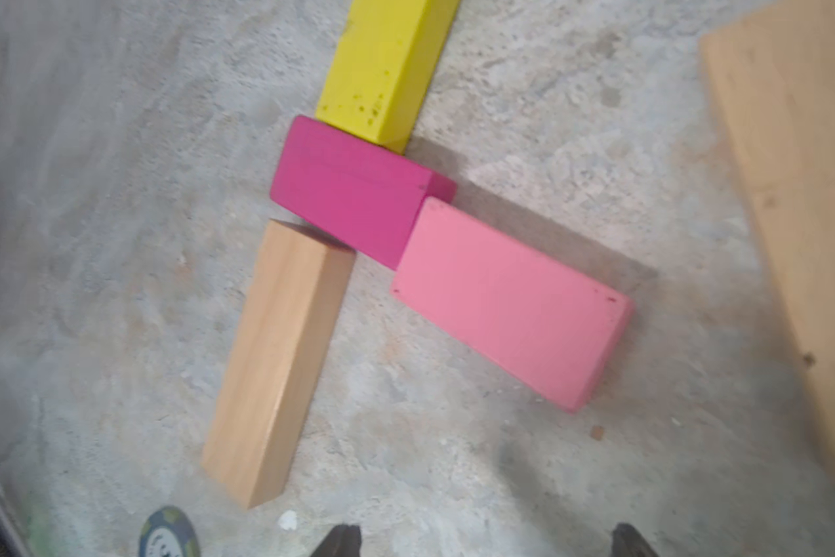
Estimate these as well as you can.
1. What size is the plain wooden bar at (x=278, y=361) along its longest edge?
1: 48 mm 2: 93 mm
2
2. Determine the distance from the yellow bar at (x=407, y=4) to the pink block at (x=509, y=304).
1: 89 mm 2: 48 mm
1
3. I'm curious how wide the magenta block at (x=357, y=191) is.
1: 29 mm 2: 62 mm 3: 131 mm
1
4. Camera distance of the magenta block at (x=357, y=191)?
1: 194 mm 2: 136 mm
2
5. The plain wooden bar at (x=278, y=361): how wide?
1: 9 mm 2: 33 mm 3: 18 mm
2
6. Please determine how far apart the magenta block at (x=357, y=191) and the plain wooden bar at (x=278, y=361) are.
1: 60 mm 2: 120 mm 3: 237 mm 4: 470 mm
1
